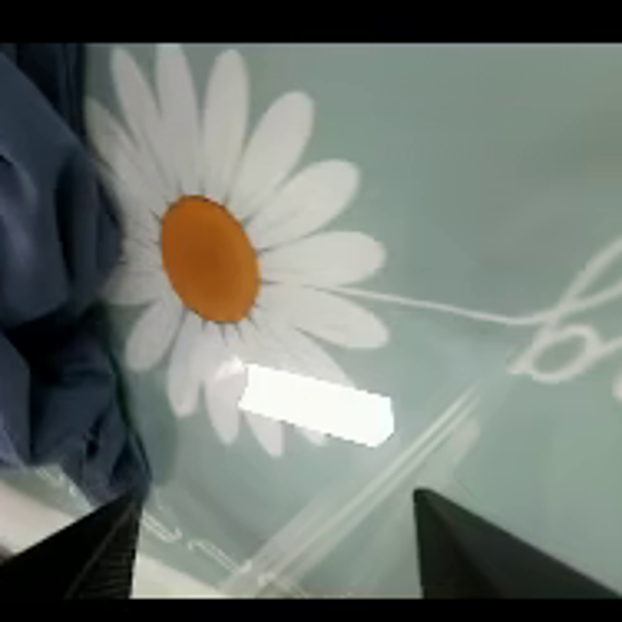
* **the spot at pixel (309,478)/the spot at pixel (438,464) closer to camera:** The spot at pixel (438,464).
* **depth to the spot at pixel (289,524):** 26.1 cm.
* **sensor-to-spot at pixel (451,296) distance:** 18.8 cm.
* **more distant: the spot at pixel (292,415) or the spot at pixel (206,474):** The spot at pixel (206,474).
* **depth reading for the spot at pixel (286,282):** 21.8 cm.
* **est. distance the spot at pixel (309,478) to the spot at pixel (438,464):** 5.1 cm.
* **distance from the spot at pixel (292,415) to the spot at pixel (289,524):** 4.8 cm.
